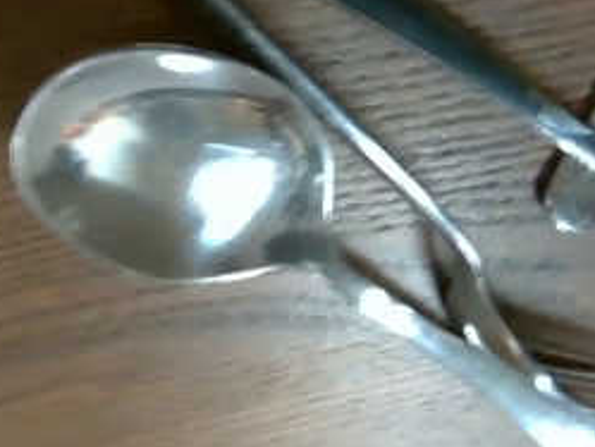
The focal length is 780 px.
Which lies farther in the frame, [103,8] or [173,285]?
[173,285]

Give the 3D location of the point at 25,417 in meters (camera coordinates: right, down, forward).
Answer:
(-0.056, 0.040, 0.153)

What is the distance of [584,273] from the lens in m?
0.180

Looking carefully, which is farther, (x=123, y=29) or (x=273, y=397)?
(x=273, y=397)

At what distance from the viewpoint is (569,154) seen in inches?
6.28

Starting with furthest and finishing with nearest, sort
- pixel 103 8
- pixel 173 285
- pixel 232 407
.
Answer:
pixel 232 407 > pixel 173 285 > pixel 103 8

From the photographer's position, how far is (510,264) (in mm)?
171

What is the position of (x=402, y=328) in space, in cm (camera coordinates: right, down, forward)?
(2.2, 2.3, 17.1)

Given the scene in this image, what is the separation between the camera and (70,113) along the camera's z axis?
11.8 cm

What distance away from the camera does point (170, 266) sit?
5.30 inches

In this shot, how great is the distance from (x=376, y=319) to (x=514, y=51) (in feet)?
0.197

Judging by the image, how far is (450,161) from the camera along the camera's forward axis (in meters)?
0.153

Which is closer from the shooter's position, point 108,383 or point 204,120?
point 204,120

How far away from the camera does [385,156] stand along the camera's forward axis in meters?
0.147

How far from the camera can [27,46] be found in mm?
118

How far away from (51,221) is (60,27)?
31 mm

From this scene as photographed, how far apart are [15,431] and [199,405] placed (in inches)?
1.54

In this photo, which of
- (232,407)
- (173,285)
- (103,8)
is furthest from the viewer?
(232,407)

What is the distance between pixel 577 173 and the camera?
0.162 metres

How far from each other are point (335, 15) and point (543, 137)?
0.052 metres

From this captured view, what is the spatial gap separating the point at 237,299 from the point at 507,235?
0.191 ft

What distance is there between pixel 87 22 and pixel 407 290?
8.6cm

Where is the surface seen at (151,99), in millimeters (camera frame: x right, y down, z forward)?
(-23, -19, 121)
